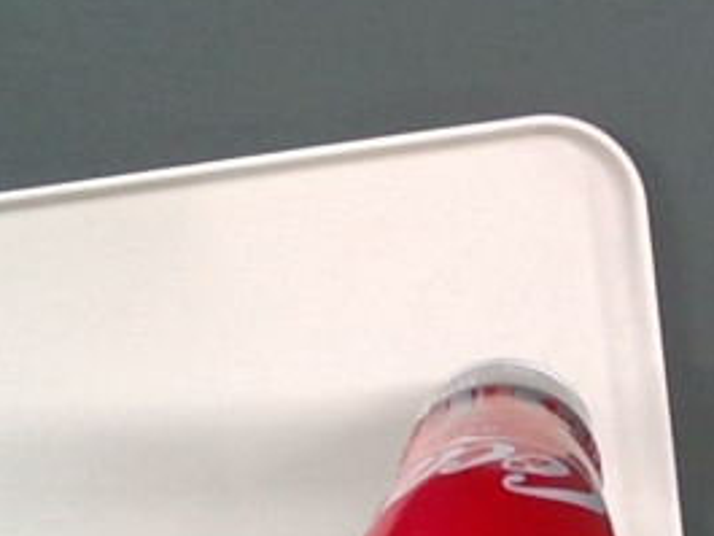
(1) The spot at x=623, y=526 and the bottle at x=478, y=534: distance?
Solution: 22.5 centimeters
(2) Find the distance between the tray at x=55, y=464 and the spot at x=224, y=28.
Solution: 17.0 centimeters
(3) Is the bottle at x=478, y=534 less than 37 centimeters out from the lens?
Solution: yes
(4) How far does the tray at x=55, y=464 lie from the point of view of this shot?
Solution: 39.9 centimeters
